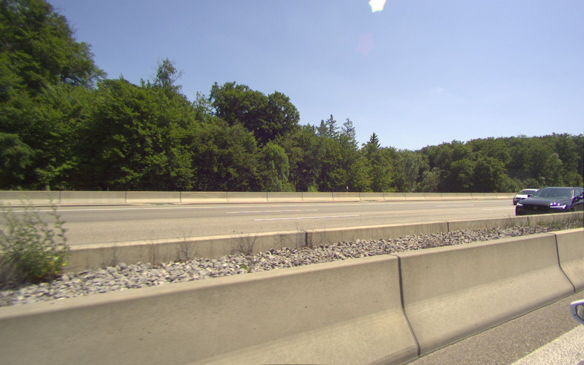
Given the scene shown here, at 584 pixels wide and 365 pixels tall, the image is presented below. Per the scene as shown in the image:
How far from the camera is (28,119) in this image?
31661 millimetres

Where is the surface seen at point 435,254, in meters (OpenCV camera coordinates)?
(1.48, 0.70, 3.15)

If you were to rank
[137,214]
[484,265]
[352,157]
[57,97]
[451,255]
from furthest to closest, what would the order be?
1. [352,157]
2. [57,97]
3. [137,214]
4. [484,265]
5. [451,255]

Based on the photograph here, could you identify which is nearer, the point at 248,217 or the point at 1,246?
the point at 1,246

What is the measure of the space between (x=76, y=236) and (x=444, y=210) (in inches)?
710

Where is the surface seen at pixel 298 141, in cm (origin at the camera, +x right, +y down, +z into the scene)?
(94, -918, 6639)

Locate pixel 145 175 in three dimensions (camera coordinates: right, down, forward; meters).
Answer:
(-16.93, -0.99, 34.16)

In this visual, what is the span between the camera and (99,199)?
19.4 meters

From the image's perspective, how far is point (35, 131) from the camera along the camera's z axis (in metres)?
33.3

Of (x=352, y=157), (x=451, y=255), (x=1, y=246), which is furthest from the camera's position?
(x=352, y=157)

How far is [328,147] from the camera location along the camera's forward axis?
2608 inches

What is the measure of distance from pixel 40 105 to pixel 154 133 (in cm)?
1105

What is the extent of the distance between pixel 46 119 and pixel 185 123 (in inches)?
561

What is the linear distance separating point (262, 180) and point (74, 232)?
36061 mm

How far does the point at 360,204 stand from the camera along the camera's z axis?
71.9ft

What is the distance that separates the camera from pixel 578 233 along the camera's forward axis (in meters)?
5.21

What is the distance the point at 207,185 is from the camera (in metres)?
39.5

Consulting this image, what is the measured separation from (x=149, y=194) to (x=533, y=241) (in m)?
21.5

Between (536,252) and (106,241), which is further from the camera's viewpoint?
(106,241)

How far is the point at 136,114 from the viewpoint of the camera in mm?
35168

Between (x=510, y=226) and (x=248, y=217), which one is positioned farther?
(x=248, y=217)

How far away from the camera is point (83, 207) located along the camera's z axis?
1606 cm

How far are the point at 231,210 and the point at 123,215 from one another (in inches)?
199
